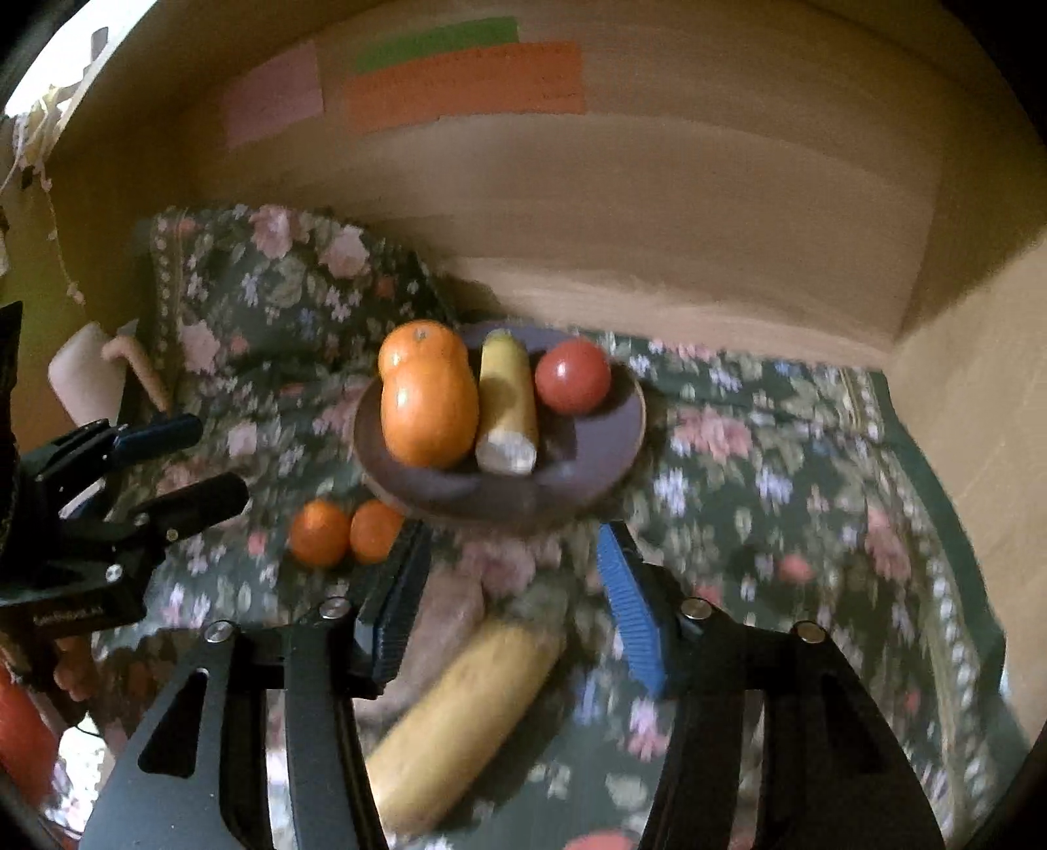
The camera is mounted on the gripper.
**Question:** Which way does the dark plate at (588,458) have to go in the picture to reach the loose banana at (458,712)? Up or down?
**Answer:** Down.

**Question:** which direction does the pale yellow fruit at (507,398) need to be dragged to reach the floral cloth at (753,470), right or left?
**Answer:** Right.

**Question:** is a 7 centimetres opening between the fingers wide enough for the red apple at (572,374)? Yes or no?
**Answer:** Yes.

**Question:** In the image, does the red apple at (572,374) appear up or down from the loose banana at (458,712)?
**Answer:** Up.

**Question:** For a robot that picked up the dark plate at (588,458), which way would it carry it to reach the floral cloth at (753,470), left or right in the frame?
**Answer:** Right.

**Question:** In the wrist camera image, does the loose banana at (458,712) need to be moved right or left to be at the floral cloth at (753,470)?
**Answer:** Right.

